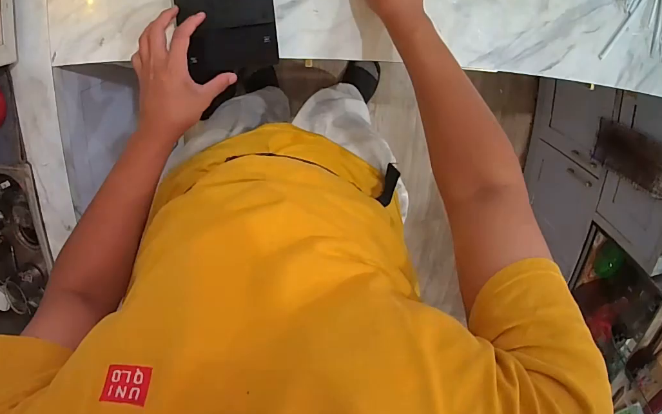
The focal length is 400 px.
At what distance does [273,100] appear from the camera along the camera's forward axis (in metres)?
1.147

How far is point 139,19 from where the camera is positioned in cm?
45.8

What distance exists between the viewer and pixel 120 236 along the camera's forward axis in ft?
1.303

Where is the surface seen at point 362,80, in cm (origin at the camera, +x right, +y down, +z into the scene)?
(12.0, -42.9, 132.7)

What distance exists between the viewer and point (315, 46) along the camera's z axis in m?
0.504

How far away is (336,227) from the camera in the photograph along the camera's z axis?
1.106 ft

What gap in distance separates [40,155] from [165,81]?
32.1cm

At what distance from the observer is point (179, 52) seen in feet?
1.364

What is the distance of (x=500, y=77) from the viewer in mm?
1379

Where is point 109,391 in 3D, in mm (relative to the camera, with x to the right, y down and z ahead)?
(-114, 109, 179)

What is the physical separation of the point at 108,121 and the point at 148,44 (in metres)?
0.374

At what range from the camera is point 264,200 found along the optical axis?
0.335 meters

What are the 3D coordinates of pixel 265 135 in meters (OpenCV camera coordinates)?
(-0.085, -0.093, 0.507)

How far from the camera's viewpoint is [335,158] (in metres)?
0.507
